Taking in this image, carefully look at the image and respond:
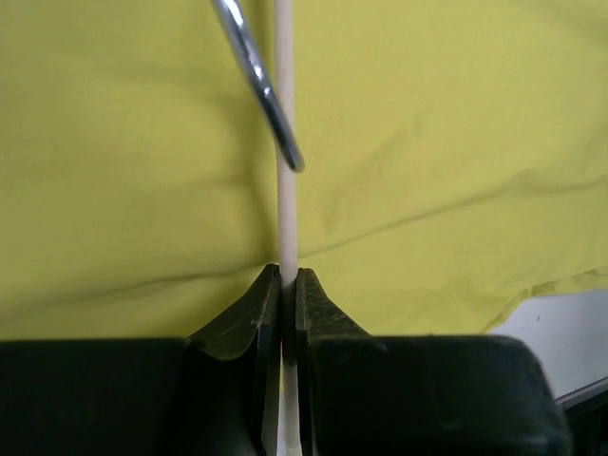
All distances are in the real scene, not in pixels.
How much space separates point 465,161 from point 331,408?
0.637ft

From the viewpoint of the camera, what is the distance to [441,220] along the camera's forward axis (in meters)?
0.202

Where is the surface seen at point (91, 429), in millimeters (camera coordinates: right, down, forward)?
(-17, 15, 29)

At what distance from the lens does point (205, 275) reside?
0.161 metres

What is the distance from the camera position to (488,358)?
0.032m

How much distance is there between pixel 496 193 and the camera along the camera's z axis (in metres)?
0.214

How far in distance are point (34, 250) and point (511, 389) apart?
150 mm

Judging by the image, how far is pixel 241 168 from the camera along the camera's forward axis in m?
0.154

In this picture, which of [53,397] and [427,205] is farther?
[427,205]

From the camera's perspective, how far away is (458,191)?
0.197 meters

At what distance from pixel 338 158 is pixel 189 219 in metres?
0.070

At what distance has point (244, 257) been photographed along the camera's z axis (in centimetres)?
16.1

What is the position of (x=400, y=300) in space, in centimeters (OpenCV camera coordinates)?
(5.0, 3.6, 19.7)

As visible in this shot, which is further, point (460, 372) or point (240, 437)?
point (240, 437)

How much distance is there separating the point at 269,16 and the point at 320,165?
0.062 metres

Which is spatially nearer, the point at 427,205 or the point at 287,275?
the point at 287,275

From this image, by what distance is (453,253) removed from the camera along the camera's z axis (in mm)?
211

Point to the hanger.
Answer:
(286, 218)
